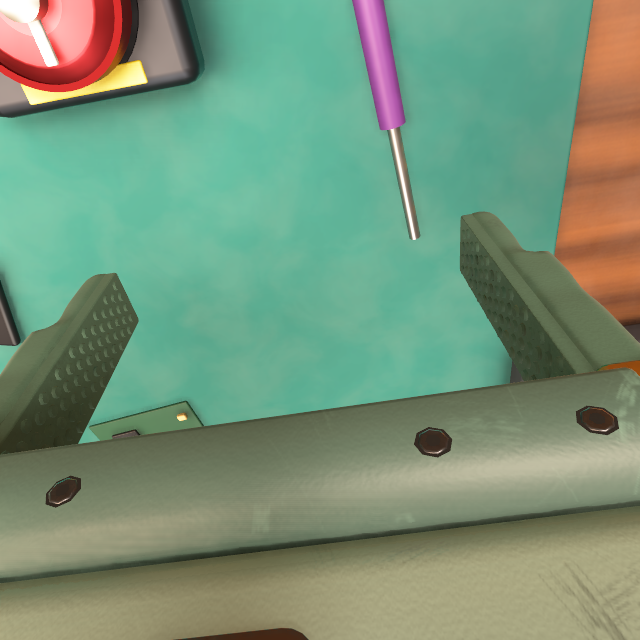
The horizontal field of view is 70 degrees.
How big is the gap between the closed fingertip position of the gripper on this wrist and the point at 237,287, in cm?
18.3

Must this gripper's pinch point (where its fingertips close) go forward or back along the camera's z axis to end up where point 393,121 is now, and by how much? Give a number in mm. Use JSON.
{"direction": "forward", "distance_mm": 109}

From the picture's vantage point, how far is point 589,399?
0.200 feet

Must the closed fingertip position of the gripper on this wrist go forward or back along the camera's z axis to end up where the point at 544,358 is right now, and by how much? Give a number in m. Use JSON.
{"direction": "back", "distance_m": 0.058}

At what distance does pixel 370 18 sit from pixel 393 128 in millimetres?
55

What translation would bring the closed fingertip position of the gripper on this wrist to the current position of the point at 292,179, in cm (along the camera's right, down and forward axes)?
(-0.7, -7.1, 13.3)

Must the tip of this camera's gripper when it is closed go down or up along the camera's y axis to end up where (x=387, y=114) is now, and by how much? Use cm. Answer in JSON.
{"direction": "up", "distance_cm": 10.0}

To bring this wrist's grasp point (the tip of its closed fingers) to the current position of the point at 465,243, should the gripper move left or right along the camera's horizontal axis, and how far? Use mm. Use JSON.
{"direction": "right", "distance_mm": 54}

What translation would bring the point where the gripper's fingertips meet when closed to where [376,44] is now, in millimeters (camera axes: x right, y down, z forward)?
(39, -127, 87)

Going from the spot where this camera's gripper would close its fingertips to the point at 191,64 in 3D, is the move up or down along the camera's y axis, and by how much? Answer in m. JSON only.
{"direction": "up", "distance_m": 0.107}

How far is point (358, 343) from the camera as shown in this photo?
362 millimetres

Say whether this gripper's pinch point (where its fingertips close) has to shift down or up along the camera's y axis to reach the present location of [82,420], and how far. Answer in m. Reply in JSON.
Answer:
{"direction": "down", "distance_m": 0.042}

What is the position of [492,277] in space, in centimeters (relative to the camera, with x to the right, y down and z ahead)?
(4.5, -1.1, 11.9)

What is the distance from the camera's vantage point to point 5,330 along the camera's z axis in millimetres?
331

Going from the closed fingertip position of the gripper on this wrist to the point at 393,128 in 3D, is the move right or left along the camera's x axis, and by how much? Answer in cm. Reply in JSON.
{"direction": "right", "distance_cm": 5.2}

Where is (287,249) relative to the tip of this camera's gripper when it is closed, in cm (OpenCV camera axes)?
(-1.2, -3.2, 16.1)

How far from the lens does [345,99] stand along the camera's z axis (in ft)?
0.85

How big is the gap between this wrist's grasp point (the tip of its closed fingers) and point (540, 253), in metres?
0.07
